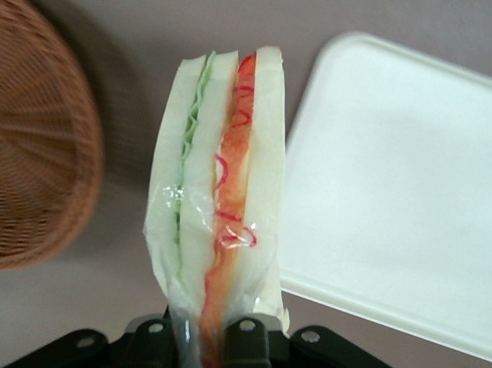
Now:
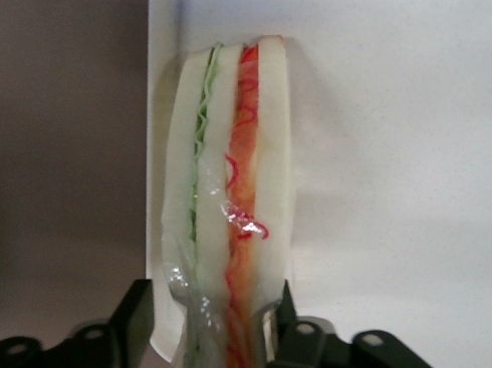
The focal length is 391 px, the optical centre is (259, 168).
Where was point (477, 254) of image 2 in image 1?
[454, 230]
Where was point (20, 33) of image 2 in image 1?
hidden
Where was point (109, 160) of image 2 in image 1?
hidden
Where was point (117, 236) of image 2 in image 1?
hidden
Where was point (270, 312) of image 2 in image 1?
on the gripper
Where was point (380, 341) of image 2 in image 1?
on the gripper
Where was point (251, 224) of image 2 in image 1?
moved
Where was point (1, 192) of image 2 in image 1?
hidden
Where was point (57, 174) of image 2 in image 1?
hidden
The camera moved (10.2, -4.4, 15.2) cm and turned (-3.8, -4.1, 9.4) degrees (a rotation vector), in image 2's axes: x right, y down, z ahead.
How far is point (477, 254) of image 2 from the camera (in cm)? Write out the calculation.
Same point in image 1: (454, 230)
Lens distortion: small
With the camera's turn undone = (454, 230) rotated by (3.8, 4.1, -9.4) degrees = (495, 170)
Shift in y = 170 - 254 = -84 px
Pixels from centre = 170 - 168 = 2 px
Depth = (focal length * move down - pixels from centre * move ahead) / shift = (391 * (-4.4) - 2 * 15.2) / (-84) = (-1720.4 - 30.4) / (-84) = -1750.8 / (-84) = 20.8 cm
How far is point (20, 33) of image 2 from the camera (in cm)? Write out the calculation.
Same point in image 1: hidden, so can't triangulate
Depth ~ 19.1 cm
